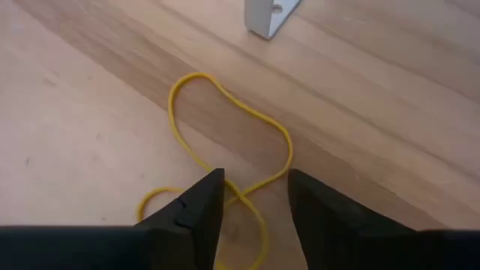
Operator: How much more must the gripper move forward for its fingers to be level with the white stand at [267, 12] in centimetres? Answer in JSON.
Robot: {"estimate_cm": 3.5}
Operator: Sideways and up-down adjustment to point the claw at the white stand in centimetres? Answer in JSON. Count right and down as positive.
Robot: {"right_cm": 0.4, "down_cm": -7.1}
